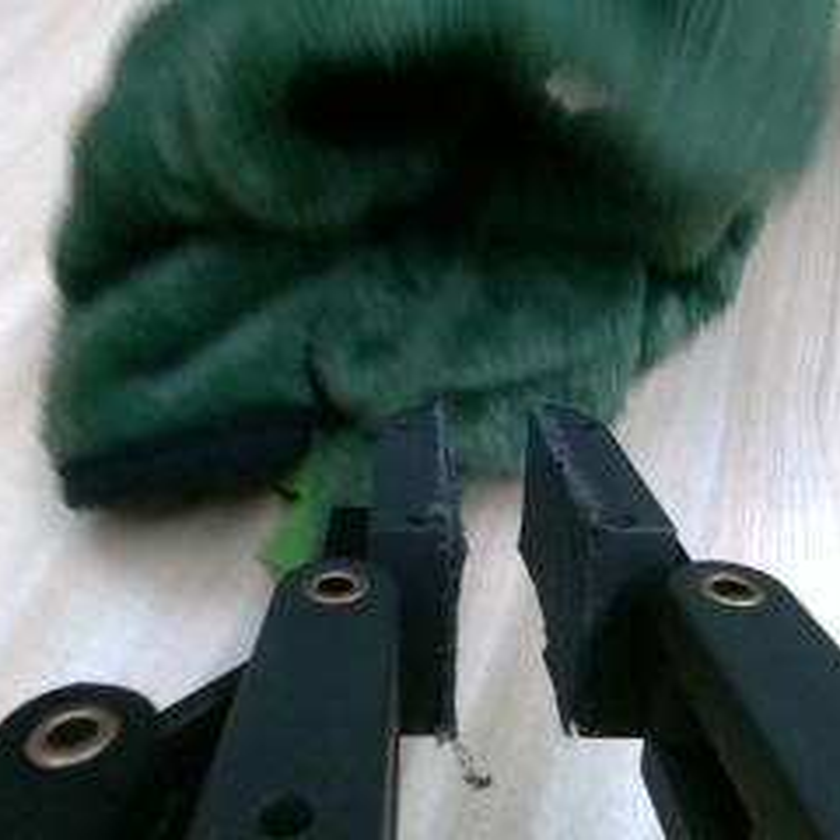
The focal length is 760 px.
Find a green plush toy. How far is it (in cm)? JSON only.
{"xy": [418, 197], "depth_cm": 14.3}
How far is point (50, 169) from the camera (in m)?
0.218
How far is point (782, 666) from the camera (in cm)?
6.1
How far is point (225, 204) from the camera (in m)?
0.135
